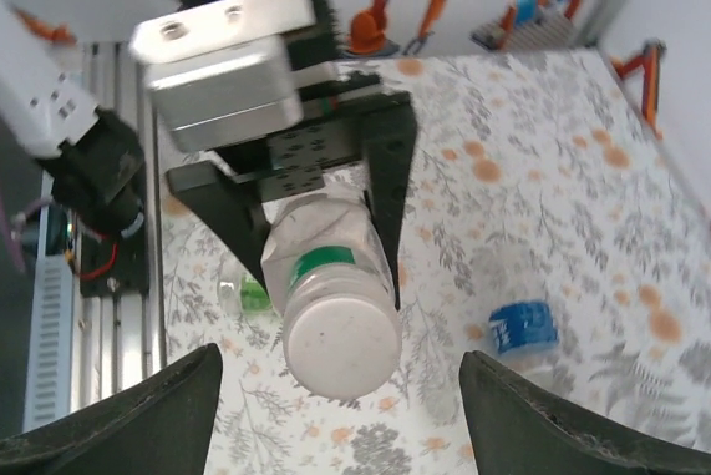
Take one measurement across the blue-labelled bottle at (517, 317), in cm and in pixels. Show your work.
Physical size ~ 6.6 cm
Edges: (488, 325), (551, 309)
Size in pixels = sqrt((551 - 488)**2 + (325 - 309)**2) = 65 px
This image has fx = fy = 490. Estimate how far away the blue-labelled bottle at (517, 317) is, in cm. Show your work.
Depth = focal length * physical size / size in pixels = 490 * 6.6 / 65 = 49.8 cm
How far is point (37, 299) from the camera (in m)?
0.526
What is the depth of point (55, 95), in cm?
41.3
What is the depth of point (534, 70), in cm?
77.4
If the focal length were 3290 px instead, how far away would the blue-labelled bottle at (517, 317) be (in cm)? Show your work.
Depth = focal length * physical size / size in pixels = 3290 * 6.6 / 65 = 334.1 cm
